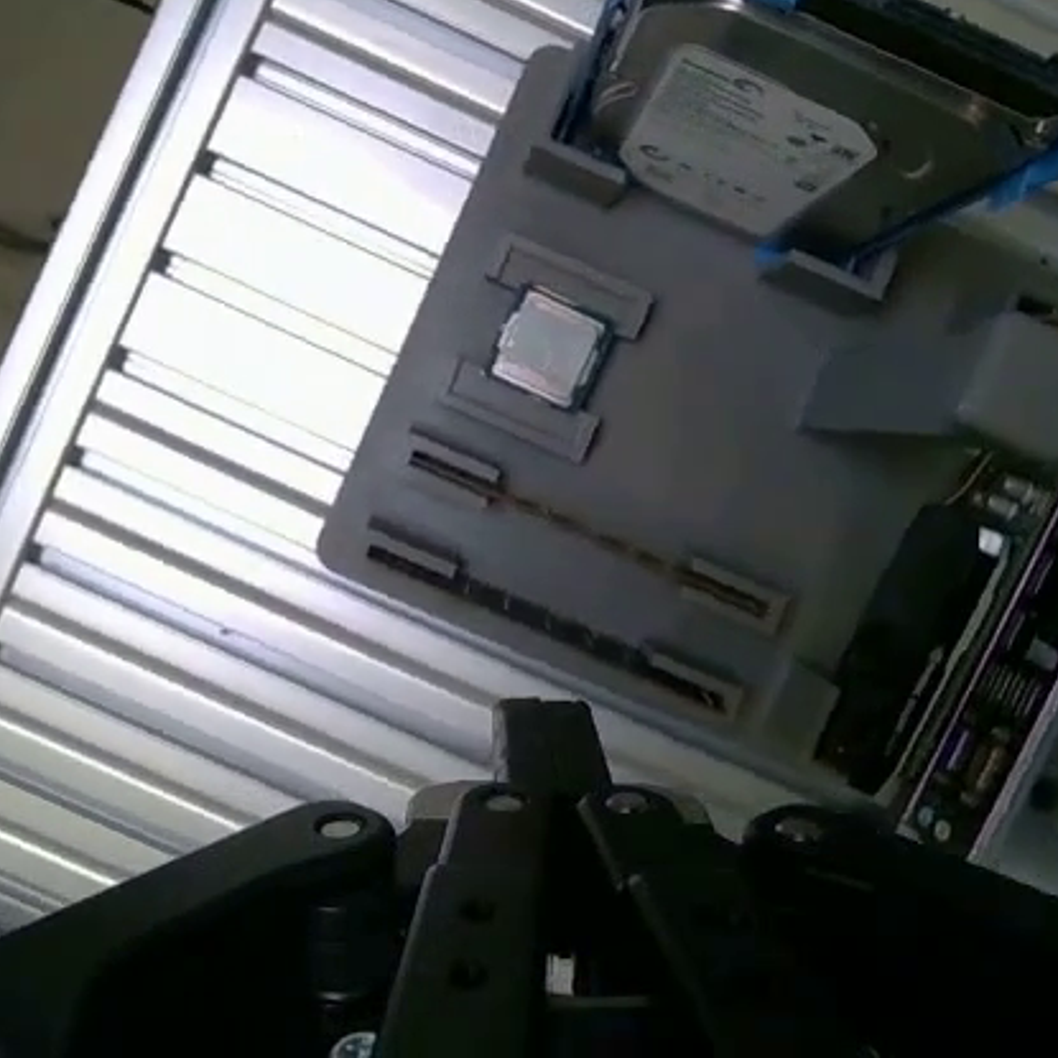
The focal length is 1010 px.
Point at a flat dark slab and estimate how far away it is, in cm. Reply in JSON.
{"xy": [903, 628], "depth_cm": 31.6}
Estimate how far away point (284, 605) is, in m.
0.374
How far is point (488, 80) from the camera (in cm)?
36.6
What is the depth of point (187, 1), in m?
0.361
